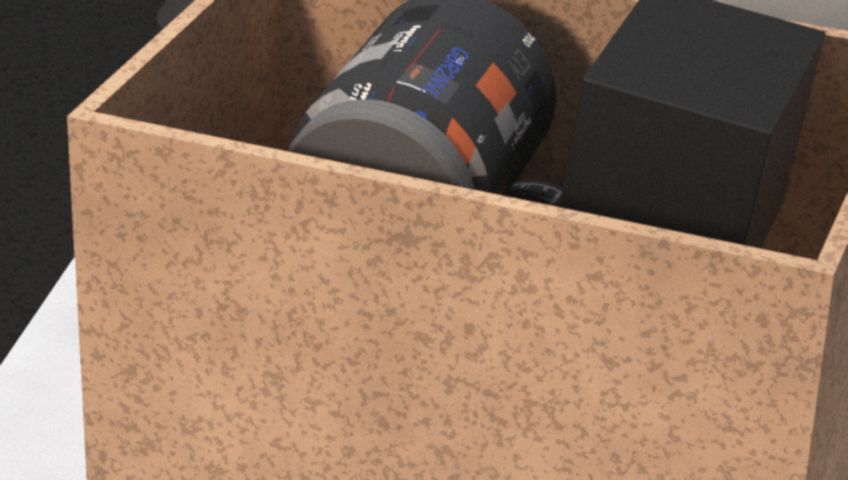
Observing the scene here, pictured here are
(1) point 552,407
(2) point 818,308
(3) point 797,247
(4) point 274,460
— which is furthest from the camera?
(3) point 797,247

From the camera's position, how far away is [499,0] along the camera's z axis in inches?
41.37

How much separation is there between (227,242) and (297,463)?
10.1 centimetres

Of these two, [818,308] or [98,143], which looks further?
[98,143]

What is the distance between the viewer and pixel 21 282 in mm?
2954

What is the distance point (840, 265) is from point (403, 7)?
0.834ft

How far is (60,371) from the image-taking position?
45.74 inches

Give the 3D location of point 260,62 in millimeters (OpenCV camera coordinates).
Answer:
(-74, -80, 1080)

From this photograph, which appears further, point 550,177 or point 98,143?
point 550,177

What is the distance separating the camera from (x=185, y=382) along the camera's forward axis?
0.963 m

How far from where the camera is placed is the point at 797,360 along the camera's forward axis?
2.810ft

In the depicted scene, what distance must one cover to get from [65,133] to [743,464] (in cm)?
249.5

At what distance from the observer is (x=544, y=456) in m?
0.917

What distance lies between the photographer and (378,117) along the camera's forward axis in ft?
3.045

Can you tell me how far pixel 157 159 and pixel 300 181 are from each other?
60 mm

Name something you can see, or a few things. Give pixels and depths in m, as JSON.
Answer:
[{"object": "box", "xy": [693, 120], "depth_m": 0.903}]

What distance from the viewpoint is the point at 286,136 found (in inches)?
44.30

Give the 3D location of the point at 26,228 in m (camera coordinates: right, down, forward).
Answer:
(-0.512, -0.015, 3.068)
